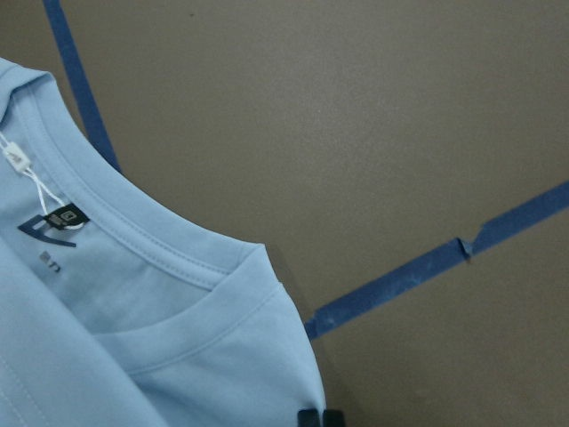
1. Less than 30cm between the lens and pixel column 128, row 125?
Yes
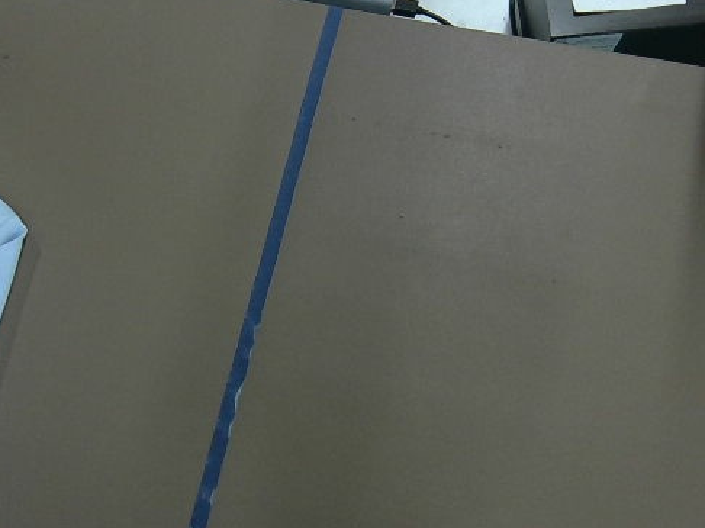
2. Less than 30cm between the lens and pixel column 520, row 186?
No
